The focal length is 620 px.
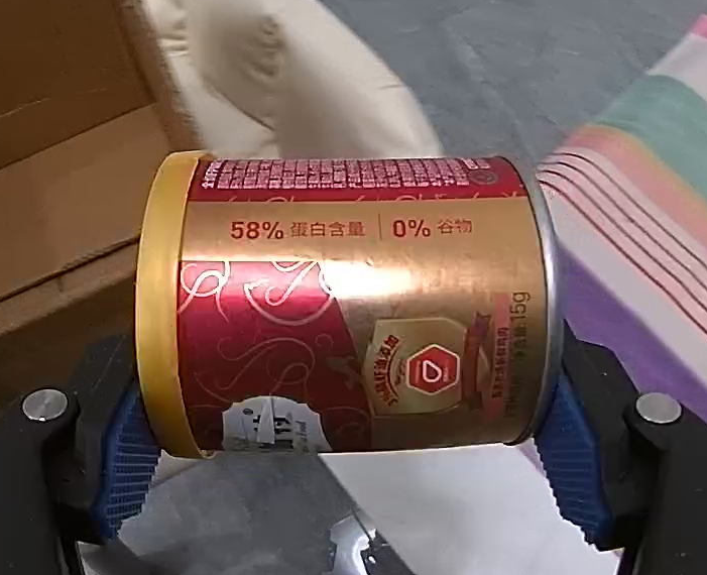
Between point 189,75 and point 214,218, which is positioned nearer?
point 214,218

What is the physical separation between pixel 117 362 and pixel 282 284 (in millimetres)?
30

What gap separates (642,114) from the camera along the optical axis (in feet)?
1.413

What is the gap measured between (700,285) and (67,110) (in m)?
0.510

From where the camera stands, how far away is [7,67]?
1.358 feet

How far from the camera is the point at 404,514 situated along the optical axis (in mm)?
329

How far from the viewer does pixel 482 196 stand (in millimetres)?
97

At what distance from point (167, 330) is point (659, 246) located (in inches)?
14.77

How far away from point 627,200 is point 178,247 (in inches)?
14.95

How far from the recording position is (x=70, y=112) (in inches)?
18.86

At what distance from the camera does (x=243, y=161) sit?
0.103 m

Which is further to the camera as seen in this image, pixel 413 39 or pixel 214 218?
pixel 413 39

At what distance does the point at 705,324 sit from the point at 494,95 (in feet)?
2.521

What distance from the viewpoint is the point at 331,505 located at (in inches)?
30.10

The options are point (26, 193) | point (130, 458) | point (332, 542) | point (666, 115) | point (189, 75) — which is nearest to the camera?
point (130, 458)

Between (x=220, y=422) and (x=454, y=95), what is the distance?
102.7 cm

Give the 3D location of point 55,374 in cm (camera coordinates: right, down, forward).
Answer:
(-12.0, 4.2, 23.5)

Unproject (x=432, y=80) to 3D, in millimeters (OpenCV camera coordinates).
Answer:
(142, -366, 1058)

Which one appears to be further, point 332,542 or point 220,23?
point 332,542

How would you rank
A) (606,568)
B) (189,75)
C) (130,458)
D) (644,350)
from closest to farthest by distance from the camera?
(130,458)
(606,568)
(644,350)
(189,75)

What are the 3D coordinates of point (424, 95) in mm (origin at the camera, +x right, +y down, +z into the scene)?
(125, -333, 1043)

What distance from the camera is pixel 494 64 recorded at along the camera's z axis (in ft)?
3.496

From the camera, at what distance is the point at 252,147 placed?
49.5cm
